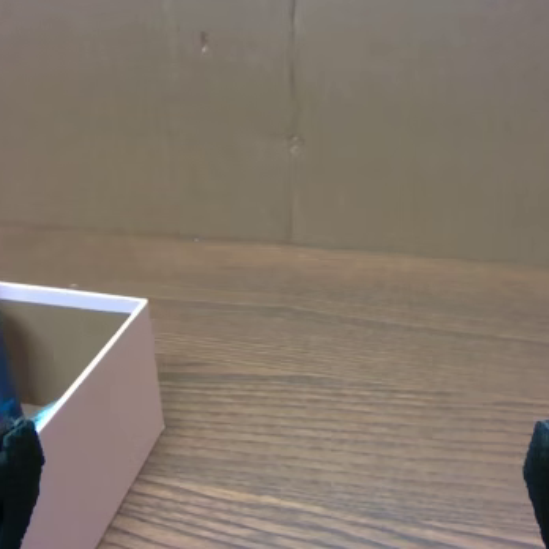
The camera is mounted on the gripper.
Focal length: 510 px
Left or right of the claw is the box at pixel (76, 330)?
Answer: left
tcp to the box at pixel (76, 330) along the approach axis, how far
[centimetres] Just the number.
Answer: 21.3
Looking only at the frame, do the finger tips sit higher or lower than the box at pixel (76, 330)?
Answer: lower
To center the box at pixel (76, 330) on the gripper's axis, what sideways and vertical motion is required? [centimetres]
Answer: left: 13.2 / down: 10.8
